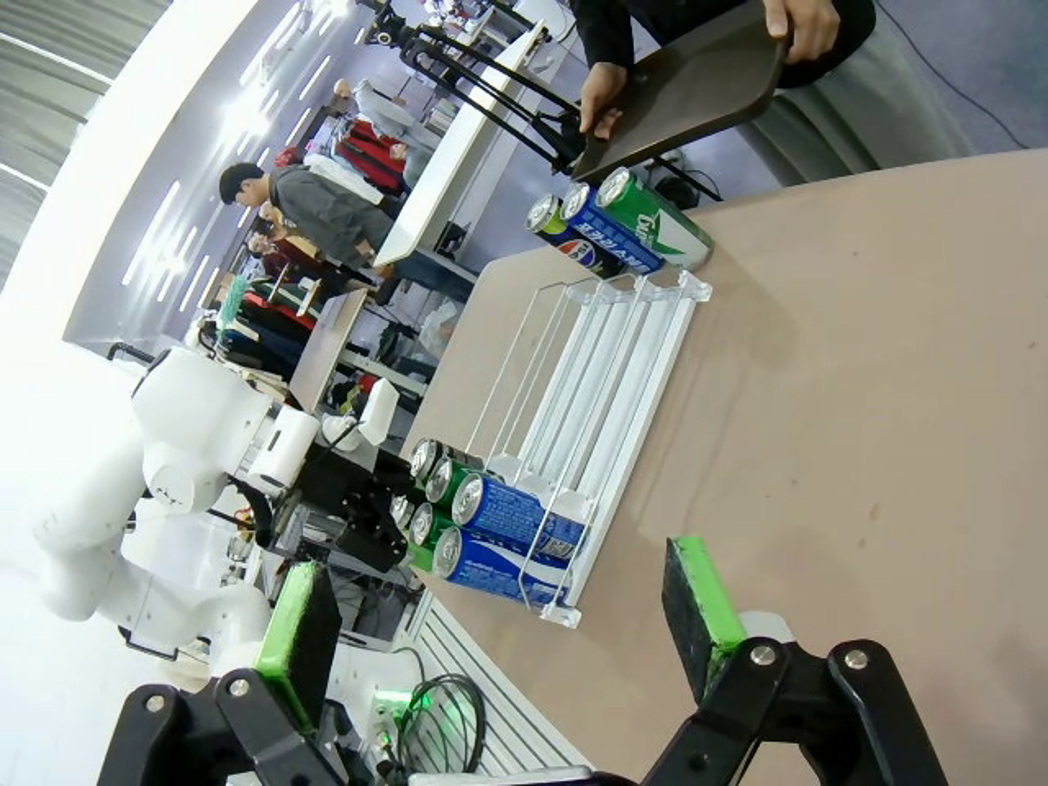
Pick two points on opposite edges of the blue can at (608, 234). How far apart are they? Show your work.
True span ≈ 13.6 cm
Edges: (566, 193), (647, 272)
Span in pixels = √((647 − 566)² + (272 − 193)²) = 113 px
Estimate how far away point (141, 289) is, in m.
3.80
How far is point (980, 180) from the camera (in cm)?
35.3
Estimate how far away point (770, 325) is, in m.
0.51
